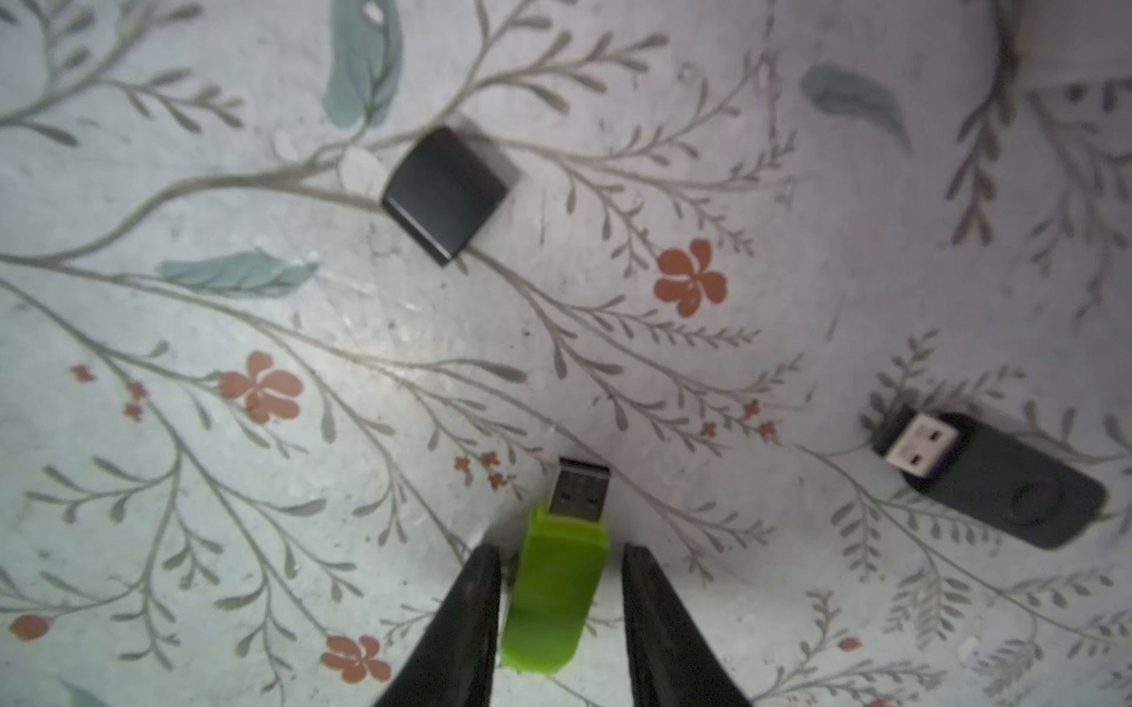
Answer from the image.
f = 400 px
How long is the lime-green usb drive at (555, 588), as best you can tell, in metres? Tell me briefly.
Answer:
Somewhere around 0.05 m.
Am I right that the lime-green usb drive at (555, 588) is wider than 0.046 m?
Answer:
no
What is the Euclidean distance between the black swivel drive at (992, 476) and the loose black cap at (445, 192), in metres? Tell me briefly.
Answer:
~0.13 m
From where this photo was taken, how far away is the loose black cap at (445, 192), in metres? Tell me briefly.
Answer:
Approximately 0.06 m.
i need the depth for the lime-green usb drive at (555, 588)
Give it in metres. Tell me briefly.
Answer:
0.09 m, roughly.
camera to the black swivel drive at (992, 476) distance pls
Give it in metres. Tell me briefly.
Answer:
Roughly 0.09 m.
